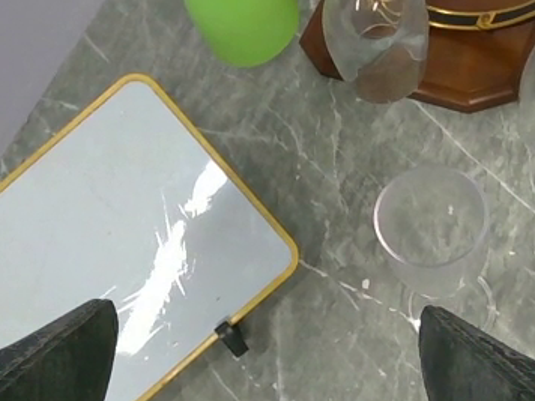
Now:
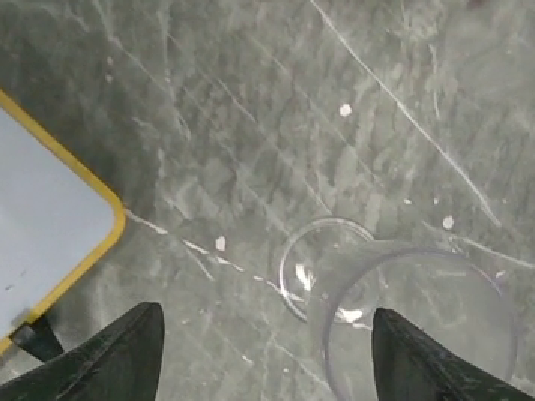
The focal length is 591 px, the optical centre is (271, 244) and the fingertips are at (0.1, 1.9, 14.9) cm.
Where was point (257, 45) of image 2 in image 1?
[396, 151]
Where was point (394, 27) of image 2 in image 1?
[496, 133]
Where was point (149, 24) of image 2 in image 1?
[325, 143]
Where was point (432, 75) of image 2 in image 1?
[527, 163]
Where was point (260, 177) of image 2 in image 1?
[396, 237]
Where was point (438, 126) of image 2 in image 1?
[534, 197]
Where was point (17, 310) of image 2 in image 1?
[221, 316]
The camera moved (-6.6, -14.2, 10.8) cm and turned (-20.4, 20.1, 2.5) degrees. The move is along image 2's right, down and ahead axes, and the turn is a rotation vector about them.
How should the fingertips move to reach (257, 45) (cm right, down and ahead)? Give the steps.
In image 1: (396, 151)
Lens distortion: small
With the camera's turn undone = (396, 151) rotated by (20.4, -20.1, -2.5) degrees = (177, -89)
Parallax in y = -89 - 45 = -134 px
Pixels from centre = -89 - 244 = -333 px
Depth = (focal length · move down - pixels from centre · move ahead) / parallax = (591 · (-14.2) - (-333) · 10.8) / (-134) = (-8392.2 - (-3596.4)) / (-134) = -4795.8 / (-134) = 35.8 cm
Right of the camera = (x - centre x) · depth / focal length = (257 - 271) · 35.8 / 591 = -0.8 cm
Down from the camera = (y - centre y) · depth / focal length = (45 - 244) · 35.8 / 591 = -12.1 cm
From the fingertips = (right, down, depth) - fingertips = (-0.8, -12.1, 35.8) - (0.1, 1.9, 14.9) = (-0.9, -14.0, 20.9) cm
Between the fingers? no
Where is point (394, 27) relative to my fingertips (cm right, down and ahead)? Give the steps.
In image 1: (496, 133)
Lens distortion: small
With the camera's turn undone = (496, 133) rotated by (20.4, -20.1, -2.5) degrees = (282, -102)
Parallax in y = -102 - 27 = -129 px
Pixels from centre = -102 - 244 = -346 px
Depth = (focal length · move down - pixels from centre · move ahead) / parallax = (591 · (-14.2) - (-346) · 10.8) / (-129) = (-8392.2 - (-3736.8)) / (-129) = -4655.4 / (-129) = 36.1 cm
Right of the camera = (x - centre x) · depth / focal length = (394 - 271) · 36.1 / 591 = 7.5 cm
Down from the camera = (y - centre y) · depth / focal length = (27 - 244) · 36.1 / 591 = -13.3 cm
From the fingertips = (right, down, depth) - fingertips = (7.5, -13.3, 36.1) - (0.1, 1.9, 14.9) = (7.4, -15.2, 21.2) cm
Between the fingers? no
